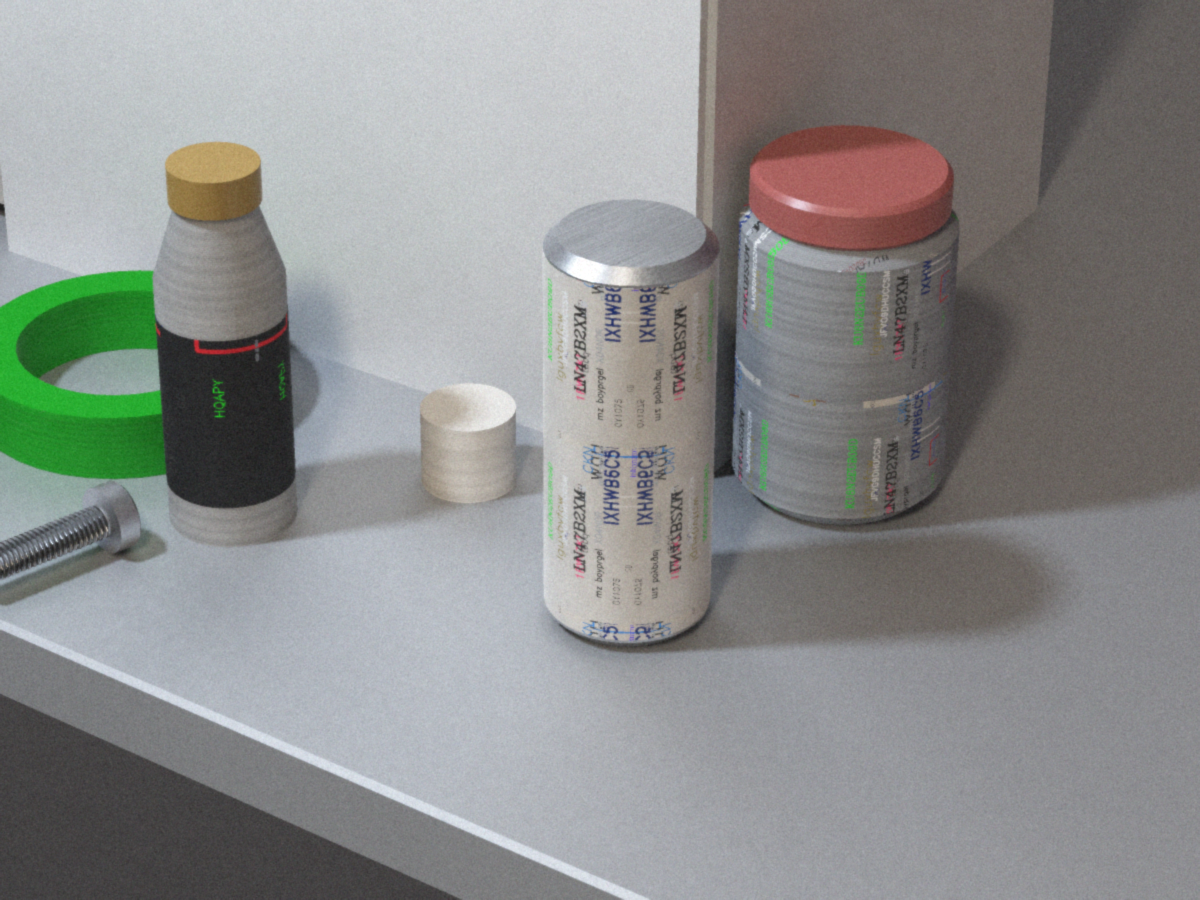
> Please determine how far apart the bolt at pixel x=76, y=530 and the can at pixel x=629, y=420 are. Give it in inches.
8 inches
> I want to know how far the bottle at pixel x=223, y=353 is from the camera. Give it in inches.
42 inches
> Please report the distance between the lens and the bolt at pixel x=76, y=530. Give it in inches.
43 inches
> What's the range from the camera to the spot at pixel x=168, y=631 (inches)?
42 inches
> The spot at pixel x=915, y=497: more than 24 inches from the lens or not?
yes
> From where the camera sits, does the can at pixel x=629, y=420 lie nearer than the spot at pixel x=1185, y=310?
yes
> distance camera the cylinder at pixel x=468, y=443
Give it in inches.
44 inches
